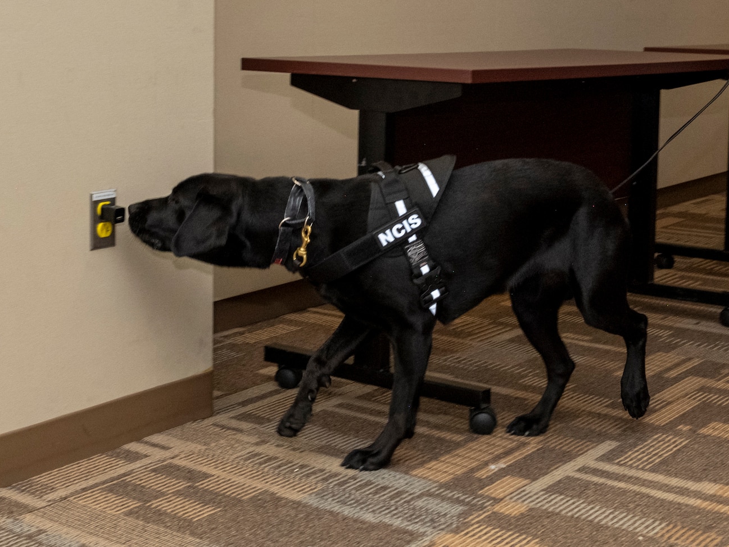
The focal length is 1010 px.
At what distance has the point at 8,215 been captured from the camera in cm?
205

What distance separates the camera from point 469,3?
4.40 metres

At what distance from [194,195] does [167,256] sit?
0.34 meters

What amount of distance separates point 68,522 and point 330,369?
2.42ft

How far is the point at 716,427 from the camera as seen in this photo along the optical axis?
256cm

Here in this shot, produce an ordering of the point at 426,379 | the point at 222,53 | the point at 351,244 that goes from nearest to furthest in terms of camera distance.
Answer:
the point at 351,244, the point at 426,379, the point at 222,53

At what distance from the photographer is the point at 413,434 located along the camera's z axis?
95.4 inches

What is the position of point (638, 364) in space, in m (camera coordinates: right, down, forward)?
(0.71, 0.23, 2.59)

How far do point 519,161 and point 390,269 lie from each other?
44 centimetres

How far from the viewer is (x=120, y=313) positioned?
2.34 meters

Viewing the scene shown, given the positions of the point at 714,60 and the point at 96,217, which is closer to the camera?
the point at 96,217

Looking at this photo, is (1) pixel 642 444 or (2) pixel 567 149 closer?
(1) pixel 642 444

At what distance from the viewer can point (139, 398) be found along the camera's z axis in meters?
2.42

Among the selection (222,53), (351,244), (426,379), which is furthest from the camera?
(222,53)

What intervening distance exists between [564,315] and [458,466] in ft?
4.97

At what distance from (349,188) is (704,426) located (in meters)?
1.12

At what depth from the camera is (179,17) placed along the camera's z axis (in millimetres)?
2344

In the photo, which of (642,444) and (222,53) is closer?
(642,444)

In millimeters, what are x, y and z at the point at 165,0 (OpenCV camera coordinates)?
(-453, -622, 2302)

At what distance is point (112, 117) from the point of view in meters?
2.24

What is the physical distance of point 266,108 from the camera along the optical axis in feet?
11.5

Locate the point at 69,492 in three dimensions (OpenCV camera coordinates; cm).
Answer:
(-62, 46, 214)

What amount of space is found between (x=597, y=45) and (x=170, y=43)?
3557mm
